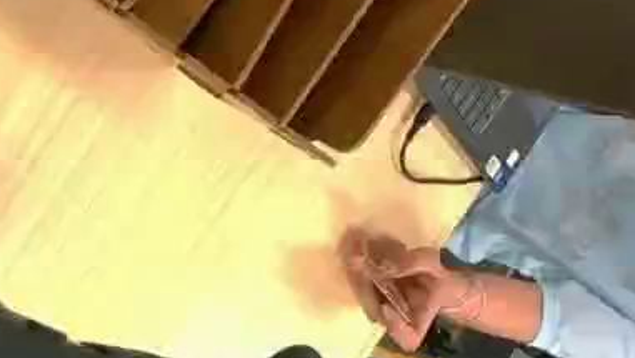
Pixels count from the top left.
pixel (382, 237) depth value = 62cm
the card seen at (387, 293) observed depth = 62cm
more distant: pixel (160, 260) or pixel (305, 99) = Pixel (160, 260)
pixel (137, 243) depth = 44cm
